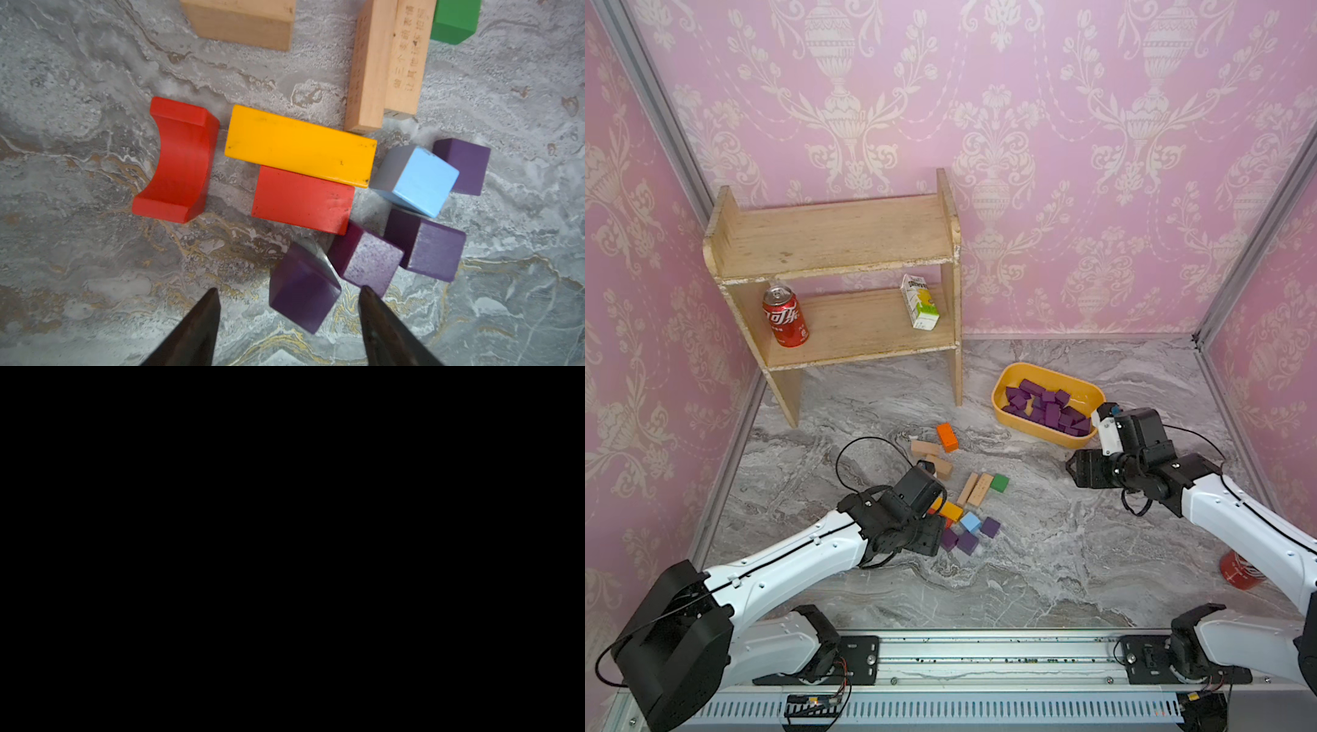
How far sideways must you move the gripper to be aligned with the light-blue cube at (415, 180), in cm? 7.0 to the right
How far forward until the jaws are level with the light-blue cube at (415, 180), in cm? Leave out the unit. 4.0
